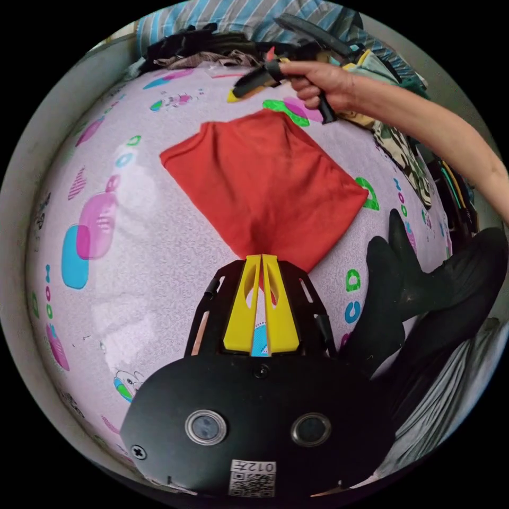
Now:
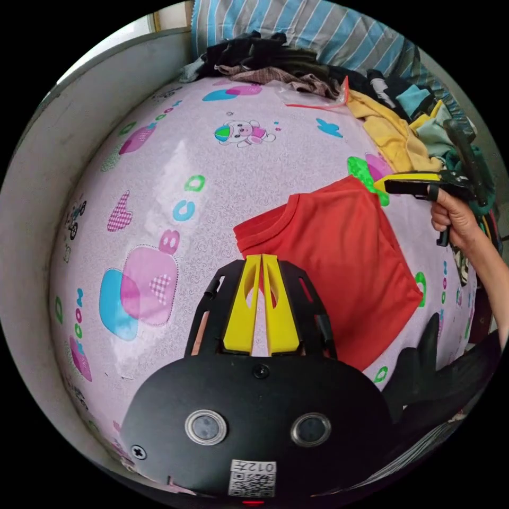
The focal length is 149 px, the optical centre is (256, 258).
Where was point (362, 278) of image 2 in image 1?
[275, 163]
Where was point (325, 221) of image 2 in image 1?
[234, 133]
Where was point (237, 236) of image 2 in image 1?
[162, 159]
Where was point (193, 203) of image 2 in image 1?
[132, 153]
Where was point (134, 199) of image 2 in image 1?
[88, 169]
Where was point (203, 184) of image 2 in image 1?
[140, 139]
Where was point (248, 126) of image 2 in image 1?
[177, 97]
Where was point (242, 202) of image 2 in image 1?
[168, 141]
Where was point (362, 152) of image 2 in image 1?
[280, 97]
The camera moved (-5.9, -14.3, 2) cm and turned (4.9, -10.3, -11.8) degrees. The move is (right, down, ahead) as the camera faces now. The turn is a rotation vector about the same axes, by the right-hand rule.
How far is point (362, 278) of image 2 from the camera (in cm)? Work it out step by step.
Same point in image 1: (275, 163)
Lens distortion: too large to triangulate
Depth by eye ≈ 18.1 cm
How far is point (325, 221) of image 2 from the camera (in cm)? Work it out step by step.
Same point in image 1: (234, 133)
Lens distortion: too large to triangulate
Depth by eye ≈ 20.2 cm
